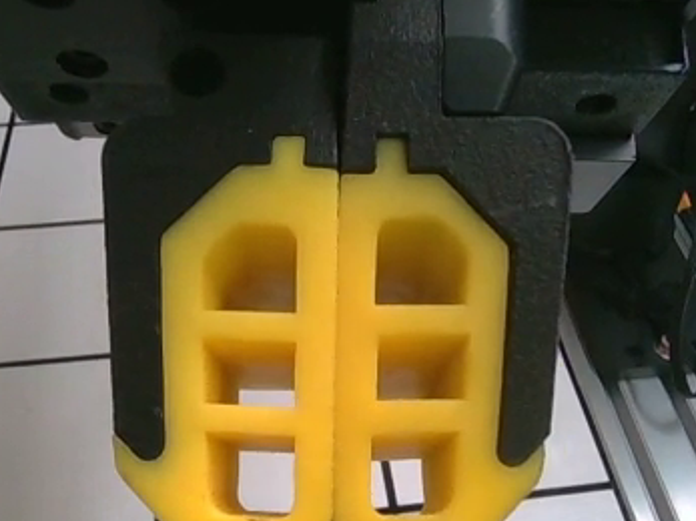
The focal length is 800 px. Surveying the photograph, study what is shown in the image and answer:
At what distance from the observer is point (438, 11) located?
3.56 inches

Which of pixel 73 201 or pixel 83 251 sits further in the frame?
pixel 73 201

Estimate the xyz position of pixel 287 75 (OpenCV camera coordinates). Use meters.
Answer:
(-0.007, -0.021, 0.093)

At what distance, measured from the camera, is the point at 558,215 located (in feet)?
0.296

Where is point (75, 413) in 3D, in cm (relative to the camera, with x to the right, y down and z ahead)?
(-12.7, 7.1, 36.4)

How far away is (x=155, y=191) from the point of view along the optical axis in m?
0.089

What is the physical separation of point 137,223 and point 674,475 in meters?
0.325

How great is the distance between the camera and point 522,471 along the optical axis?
9.1cm

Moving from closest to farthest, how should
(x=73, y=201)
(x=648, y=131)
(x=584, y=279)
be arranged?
(x=648, y=131)
(x=584, y=279)
(x=73, y=201)

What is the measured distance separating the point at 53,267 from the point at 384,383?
370 mm

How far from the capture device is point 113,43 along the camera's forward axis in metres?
0.103

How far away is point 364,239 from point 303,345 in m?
0.014

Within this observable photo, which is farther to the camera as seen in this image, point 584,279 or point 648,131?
point 584,279

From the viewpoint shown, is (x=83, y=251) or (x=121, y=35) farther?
(x=83, y=251)

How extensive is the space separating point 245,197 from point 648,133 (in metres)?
0.299

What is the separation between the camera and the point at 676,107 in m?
0.341

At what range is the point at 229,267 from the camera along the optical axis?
9.5 cm

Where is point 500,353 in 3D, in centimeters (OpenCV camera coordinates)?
(1.8, 1.1, 9.1)

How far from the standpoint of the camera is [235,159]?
0.090m

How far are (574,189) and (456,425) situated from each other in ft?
0.225

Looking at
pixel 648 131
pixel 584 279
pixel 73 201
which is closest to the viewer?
pixel 648 131

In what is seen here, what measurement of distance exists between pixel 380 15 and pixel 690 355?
0.339 meters

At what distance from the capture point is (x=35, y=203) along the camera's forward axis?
0.467 metres
